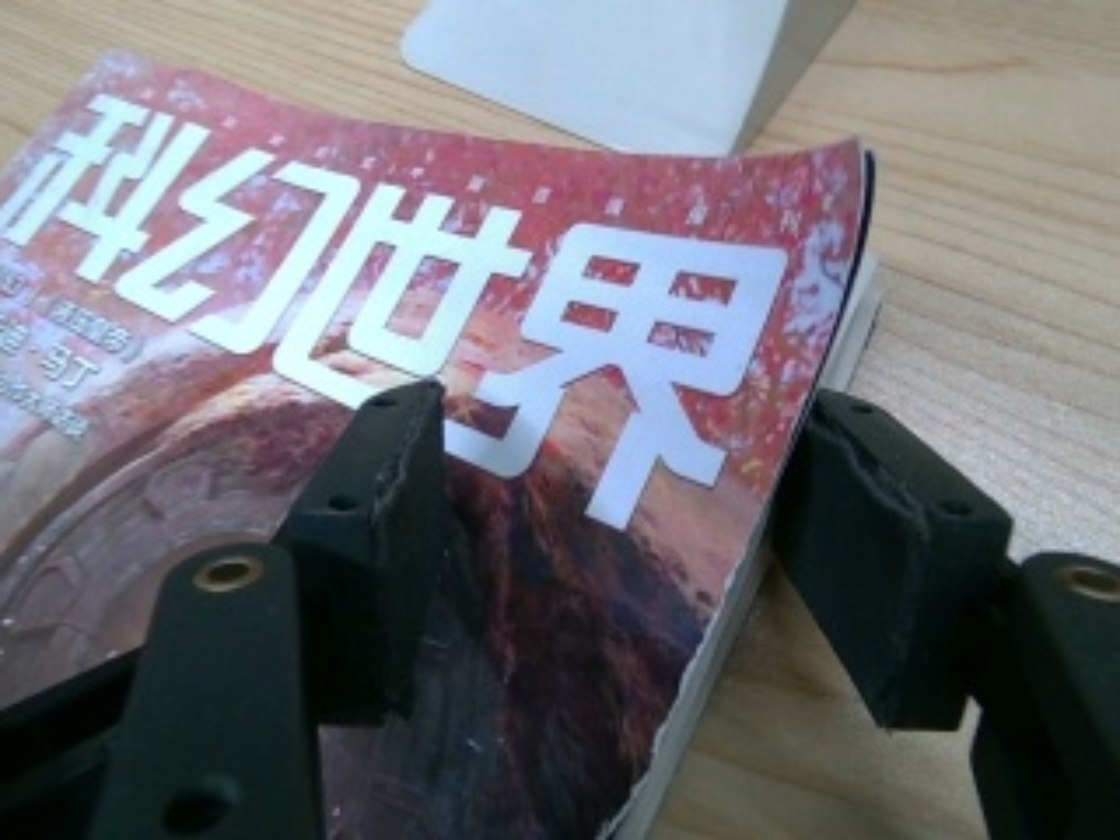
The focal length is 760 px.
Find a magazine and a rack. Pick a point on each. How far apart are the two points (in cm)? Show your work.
Magazine: at (337, 316), depth ≈ 13.1 cm
Rack: at (607, 61), depth ≈ 15.3 cm
Gap in the image plane ≈ 7.3 cm
Depth gap = 15.3 - 13.1 = 2.2 cm
Distance = √(gap in the image plane² + depth gap²) = √(7.3² + 2.2²) = 7.6 cm
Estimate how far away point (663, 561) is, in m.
0.079
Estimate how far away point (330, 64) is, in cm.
17.0
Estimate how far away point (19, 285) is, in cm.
16.0
